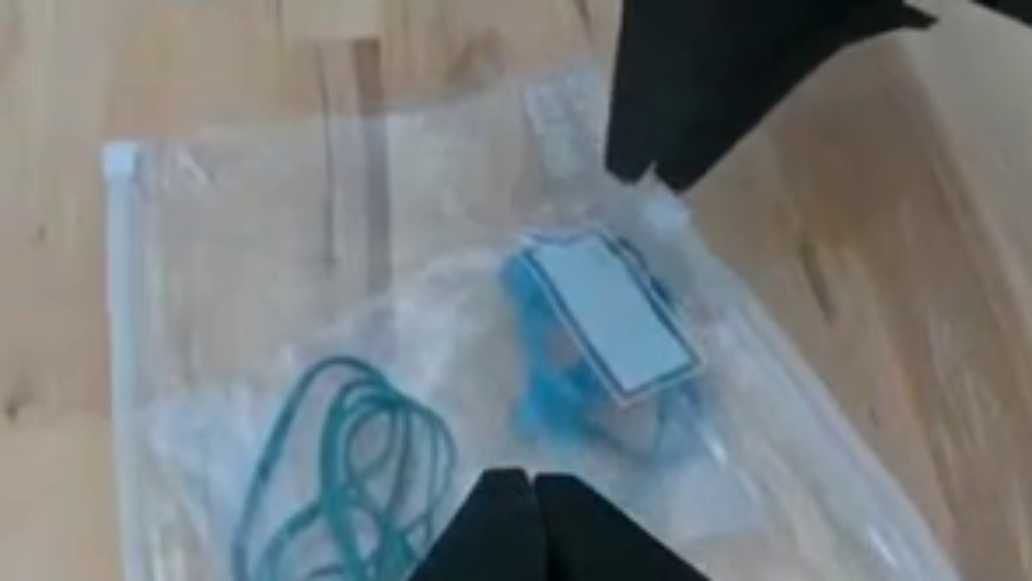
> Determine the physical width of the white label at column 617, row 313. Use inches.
0.9 inches
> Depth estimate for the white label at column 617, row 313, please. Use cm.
29.5 centimetres
